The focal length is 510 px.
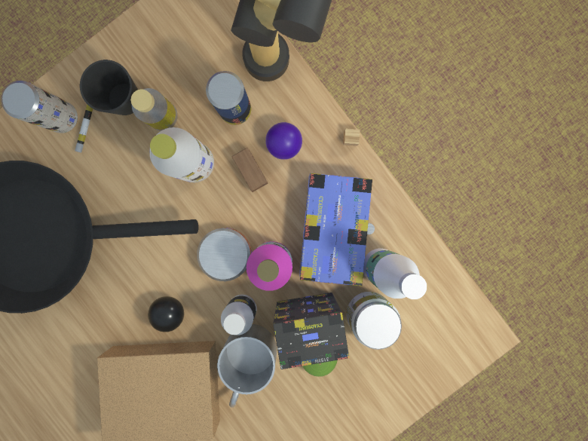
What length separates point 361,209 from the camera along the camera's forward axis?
77.2 centimetres

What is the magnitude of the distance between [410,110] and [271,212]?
81.3 centimetres

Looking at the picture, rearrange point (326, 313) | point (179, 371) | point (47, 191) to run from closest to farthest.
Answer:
point (326, 313)
point (179, 371)
point (47, 191)

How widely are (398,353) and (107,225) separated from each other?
0.51 m

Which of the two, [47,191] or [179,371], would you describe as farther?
[47,191]

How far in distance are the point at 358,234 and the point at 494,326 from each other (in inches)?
11.31

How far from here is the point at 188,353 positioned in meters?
0.77

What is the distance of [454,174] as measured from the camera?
4.878ft

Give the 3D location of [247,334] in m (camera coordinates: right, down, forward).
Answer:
(-0.070, 0.173, 0.765)

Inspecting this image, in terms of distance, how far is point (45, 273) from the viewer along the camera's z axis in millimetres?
830

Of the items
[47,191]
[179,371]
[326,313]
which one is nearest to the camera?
[326,313]

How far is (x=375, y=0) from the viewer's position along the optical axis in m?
1.48

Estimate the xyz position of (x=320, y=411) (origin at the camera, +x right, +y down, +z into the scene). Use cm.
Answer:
(4.3, 31.8, 83.9)

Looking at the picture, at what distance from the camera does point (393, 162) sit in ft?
4.87

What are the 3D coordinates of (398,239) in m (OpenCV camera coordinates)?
(0.172, 0.031, 0.835)

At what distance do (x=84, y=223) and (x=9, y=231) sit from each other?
12.5cm

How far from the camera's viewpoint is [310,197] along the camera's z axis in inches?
30.39

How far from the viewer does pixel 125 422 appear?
30.23 inches

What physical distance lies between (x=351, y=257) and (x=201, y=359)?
0.28 metres

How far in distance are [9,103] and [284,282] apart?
45.7cm

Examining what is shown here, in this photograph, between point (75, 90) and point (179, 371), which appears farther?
point (75, 90)

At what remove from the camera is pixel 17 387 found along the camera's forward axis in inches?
32.94
